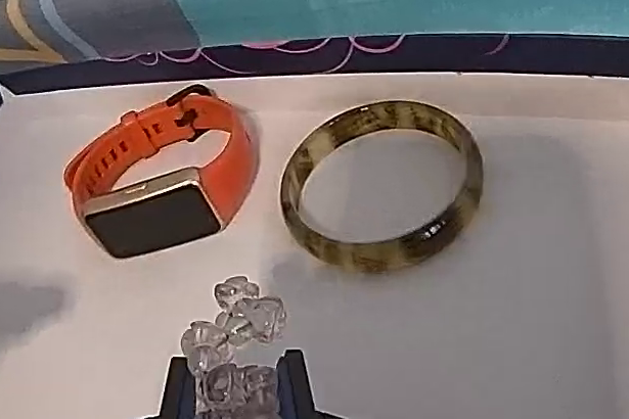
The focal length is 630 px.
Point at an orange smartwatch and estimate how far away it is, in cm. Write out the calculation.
Position in the image: (172, 210)
Edge pixels: (77, 214), (251, 138)
Span in pixels = √((251 − 77)² + (214 − 138)²) = 190 px
True span ≈ 6.3 cm
Depth = focal length × true span / span in pixels = 630 × 6.3 / 190 = 20.9 cm
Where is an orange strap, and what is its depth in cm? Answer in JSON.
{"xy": [188, 112], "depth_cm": 23.0}
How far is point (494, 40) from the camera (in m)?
0.167
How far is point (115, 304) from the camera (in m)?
0.202
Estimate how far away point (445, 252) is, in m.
0.165
